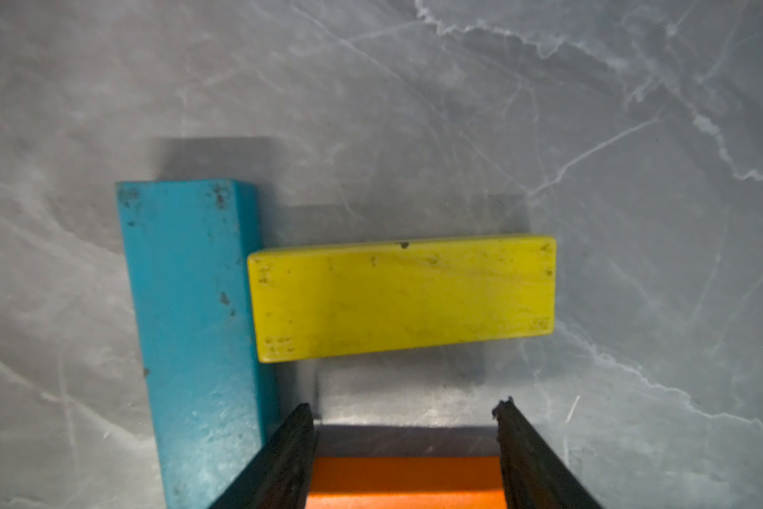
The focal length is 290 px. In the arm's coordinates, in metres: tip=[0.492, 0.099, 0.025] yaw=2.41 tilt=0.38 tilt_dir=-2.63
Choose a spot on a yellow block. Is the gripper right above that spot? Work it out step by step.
Yellow block: at (403, 297)
Going straight down, the gripper lands at: (404, 399)
Gap right in the picture ≈ -0.004 m
Gap up in the picture ≈ 0.040 m
Picture right, in the arm's axes = (cos(yaw), sin(yaw)) = (cos(2.41), sin(2.41)) = (-0.744, 0.668)
Picture up, in the arm's axes = (-sin(yaw), cos(yaw)) = (-0.668, -0.744)
Move = gap right * picture right + gap up * picture up = -0.004 * (-0.744, 0.668) + 0.040 * (-0.668, -0.744) = (-0.024, -0.032) m
Goal = tip + move = (0.492, 0.099) + (-0.024, -0.032) = (0.468, 0.067) m
Length of the move = sqrt((-0.024)^2 + (-0.032)^2) = 0.040 m
Lined up (within 0.02 m)? 0.040 >= 0.02, so no
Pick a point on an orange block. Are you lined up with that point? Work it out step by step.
Orange block: at (405, 490)
Going straight down, the gripper lands at: (404, 399)
Gap right in the picture ≈ -0.001 m
Gap up in the picture ≈ -0.023 m
Picture right, in the arm's axes = (cos(yaw), sin(yaw)) = (cos(2.41), sin(2.41)) = (-0.744, 0.668)
Picture up, in the arm's axes = (-sin(yaw), cos(yaw)) = (-0.668, -0.744)
Move = gap right * picture right + gap up * picture up = -0.001 * (-0.744, 0.668) + (-0.023) * (-0.668, -0.744) = (0.016, 0.016) m
Goal = tip + move = (0.492, 0.099) + (0.016, 0.016) = (0.508, 0.115) m
Length of the move = sqrt(0.016^2 + 0.016^2) = 0.023 m
Lined up (within 0.02 m)? 0.023 >= 0.02, so no
